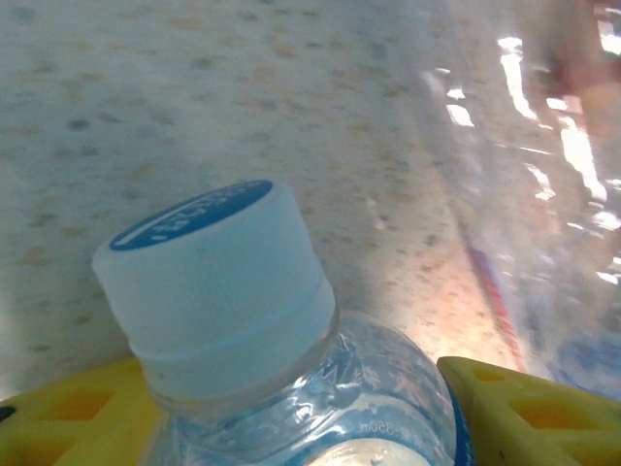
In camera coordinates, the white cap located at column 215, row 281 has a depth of 6cm.
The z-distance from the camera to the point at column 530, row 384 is 7cm.
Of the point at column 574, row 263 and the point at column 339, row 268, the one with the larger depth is the point at column 574, row 263.
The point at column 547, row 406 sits 7cm from the camera.
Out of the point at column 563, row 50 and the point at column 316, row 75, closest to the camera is the point at column 316, row 75.
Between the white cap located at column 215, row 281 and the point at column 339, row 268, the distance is 6cm.
